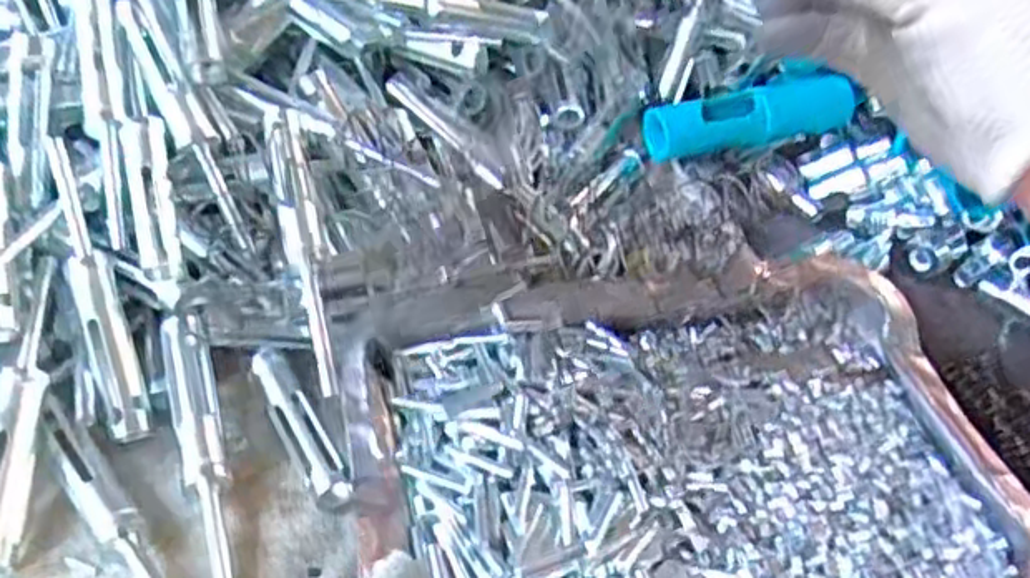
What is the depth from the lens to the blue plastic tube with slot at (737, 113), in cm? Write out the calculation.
Opposite edges: (643, 142), (860, 93)
Physical size across the view ≈ 12.6 cm
Size in the image = sqrt((860 - 643)^2 + (142 - 93)^2) = 222 px
Focal length ≈ 950 px
Distance from the camera = focal length * physical size / size in the image = 950 * 12.6 / 222 = 53.9 cm
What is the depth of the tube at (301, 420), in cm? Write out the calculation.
Opposite edges: (255, 352), (345, 508)
Physical size across the view ≈ 7.3 cm
Size in the image = sqrt((345 - 255)^2 + (508 - 352)^2) = 180 px
Distance from the camera = focal length * physical size / size in the image = 950 * 7.3 / 180 = 38.5 cm
